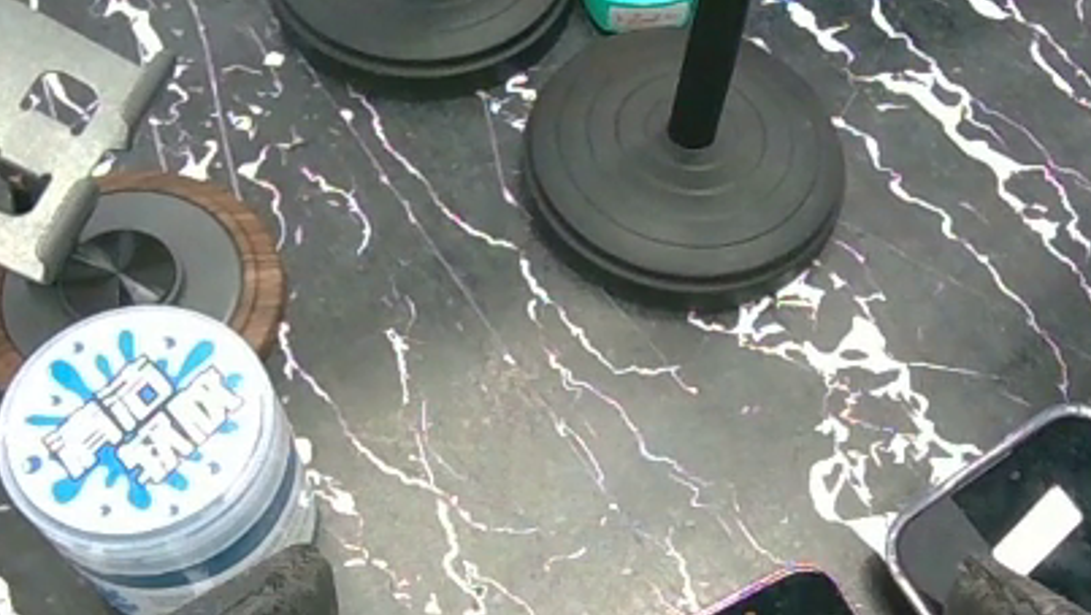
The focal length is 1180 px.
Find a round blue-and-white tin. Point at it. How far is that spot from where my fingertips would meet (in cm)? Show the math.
Where the fingertips would meet: at (637, 576), depth ≈ 14.9 cm
Round blue-and-white tin: at (155, 478), depth ≈ 27.2 cm
Forward = object depth - fingertip depth = 27.2 - 14.9 = 12.3 cm
Right of the fingertips ≈ -11.4 cm
Down from the fingertips ≈ -0.8 cm
Total distance = sqrt(forward^2 + right^2 + down^2) = sqrt(12.3^2 + (-11.4)^2 + (-0.8)^2) = 16.8 cm
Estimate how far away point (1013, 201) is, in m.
0.42
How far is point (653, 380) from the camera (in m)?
0.38
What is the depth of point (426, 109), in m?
0.41
